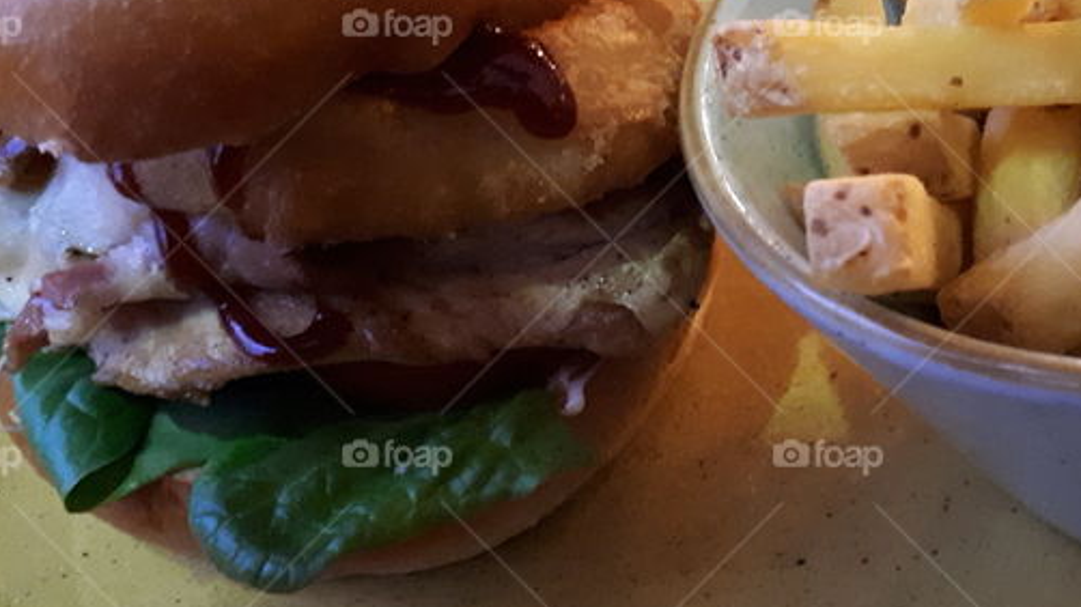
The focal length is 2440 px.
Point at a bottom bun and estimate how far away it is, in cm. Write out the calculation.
Location: (438, 545)
Edges: (50, 487), (638, 429)
Size in the image = √((638 − 50)² + (487 − 429)²) = 591 px
True size ≈ 7.7 cm
Depth = focal length × true size ÷ size in the image = 2440 × 7.7 ÷ 591 = 31.8 cm
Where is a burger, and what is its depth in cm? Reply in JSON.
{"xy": [274, 65], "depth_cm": 28.9}
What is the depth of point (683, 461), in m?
0.333
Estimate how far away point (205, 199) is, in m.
0.312
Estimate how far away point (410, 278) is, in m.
0.317
